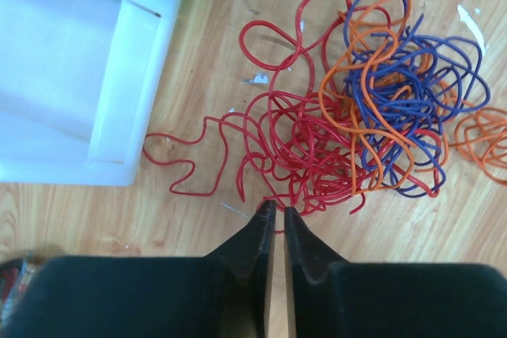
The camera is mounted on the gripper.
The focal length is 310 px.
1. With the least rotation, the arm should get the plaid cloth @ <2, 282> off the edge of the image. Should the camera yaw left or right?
right
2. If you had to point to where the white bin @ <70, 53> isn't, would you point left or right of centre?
right
